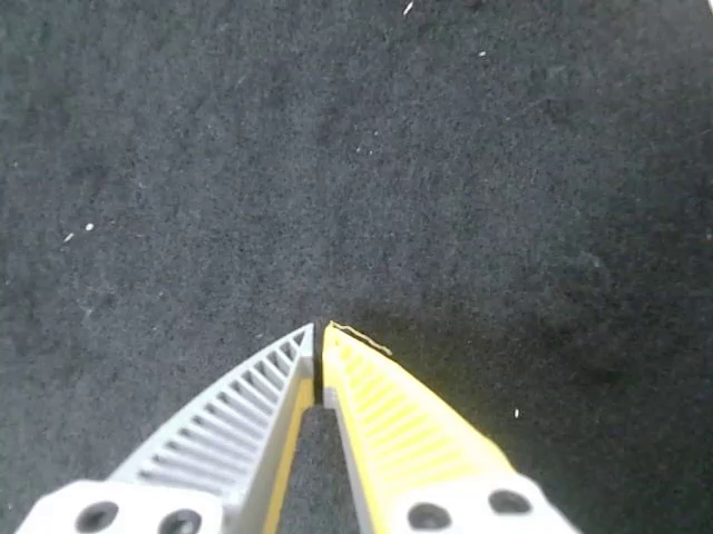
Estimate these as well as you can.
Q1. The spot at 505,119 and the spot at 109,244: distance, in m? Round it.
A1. Just about 0.12 m.

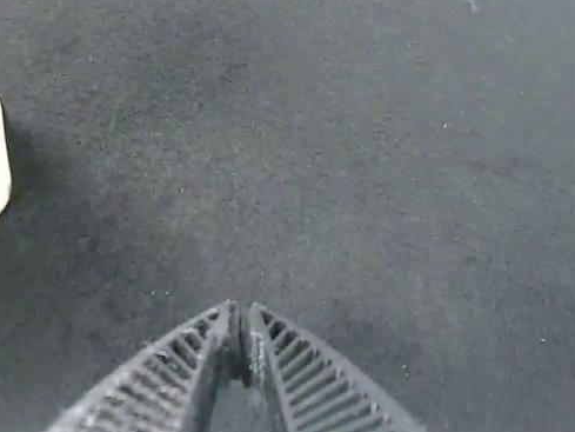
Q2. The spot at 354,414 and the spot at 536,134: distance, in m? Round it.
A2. Just about 0.18 m.

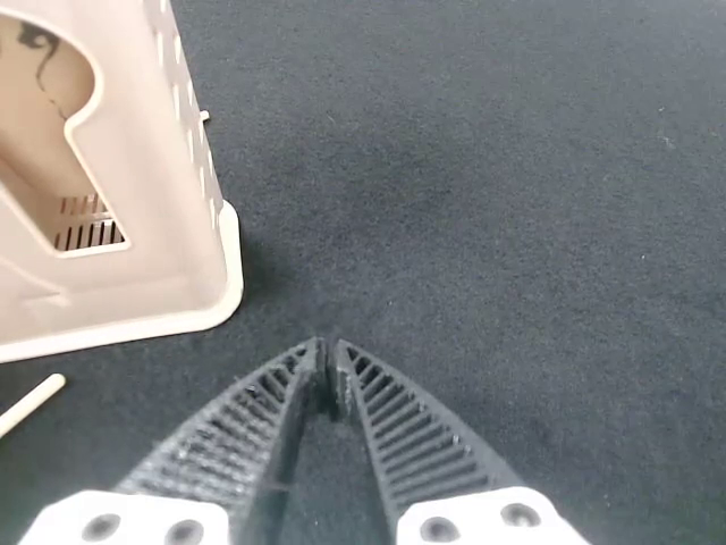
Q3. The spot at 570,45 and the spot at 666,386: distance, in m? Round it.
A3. Just about 0.22 m.

